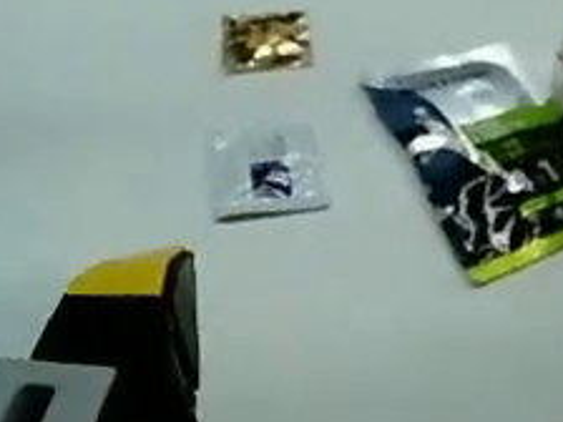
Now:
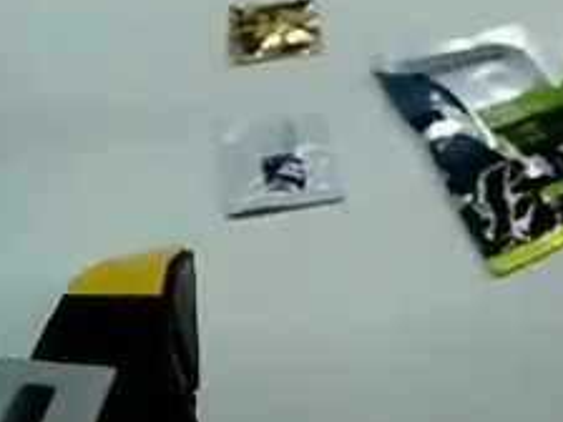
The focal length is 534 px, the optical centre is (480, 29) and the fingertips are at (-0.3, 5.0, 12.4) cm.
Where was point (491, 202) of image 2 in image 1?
[471, 214]
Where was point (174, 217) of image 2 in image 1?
[165, 220]
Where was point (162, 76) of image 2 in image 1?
[156, 82]
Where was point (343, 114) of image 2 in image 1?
[330, 125]
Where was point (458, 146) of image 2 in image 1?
[442, 160]
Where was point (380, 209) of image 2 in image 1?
[364, 218]
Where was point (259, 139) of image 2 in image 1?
[249, 146]
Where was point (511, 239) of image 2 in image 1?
[490, 251]
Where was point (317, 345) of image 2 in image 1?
[303, 347]
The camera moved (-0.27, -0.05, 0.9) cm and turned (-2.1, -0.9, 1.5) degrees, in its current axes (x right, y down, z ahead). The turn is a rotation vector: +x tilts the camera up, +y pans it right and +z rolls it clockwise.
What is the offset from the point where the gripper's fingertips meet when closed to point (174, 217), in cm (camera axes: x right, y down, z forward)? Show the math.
Same point in image 1: (165, 220)
Lens distortion: too large to triangulate
Depth ≈ 22.2 cm
Right of the camera ≈ -15.3 cm
Down from the camera ≈ 9.3 cm
Offset = (right, down, depth) - fingertips = (-15.3, 9.3, 22.2) - (-0.3, 5.0, 12.4) = (-15.0, 4.3, 9.8) cm
Between the fingers? no
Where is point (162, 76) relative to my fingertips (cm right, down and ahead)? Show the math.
Same point in image 1: (156, 82)
Lens distortion: too large to triangulate
Depth ≈ 29.3 cm
Right of the camera ≈ -20.2 cm
Down from the camera ≈ 3.0 cm
Offset = (right, down, depth) - fingertips = (-20.2, 3.0, 29.3) - (-0.3, 5.0, 12.4) = (-19.9, -2.0, 16.9) cm
Between the fingers? no
